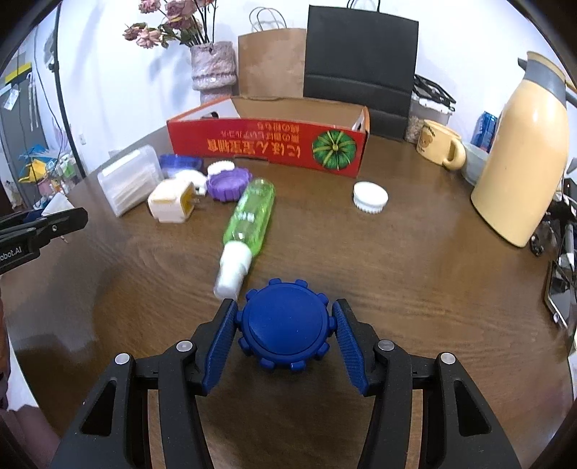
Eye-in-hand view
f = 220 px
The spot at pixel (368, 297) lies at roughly 16 centimetres from the camera.
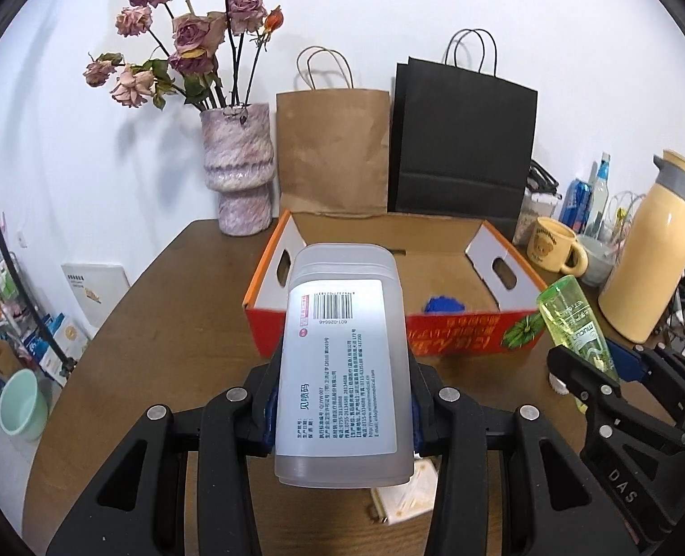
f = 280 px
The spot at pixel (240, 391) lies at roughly 7 centimetres from the camera.
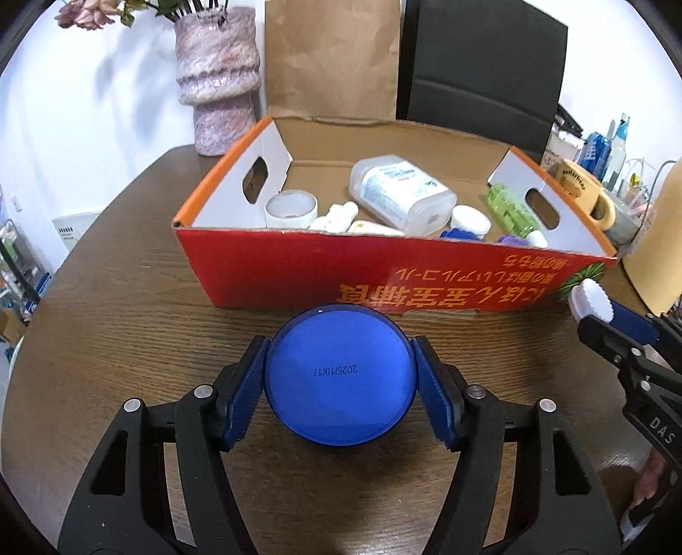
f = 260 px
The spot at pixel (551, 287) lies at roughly 15 centimetres from the camera.
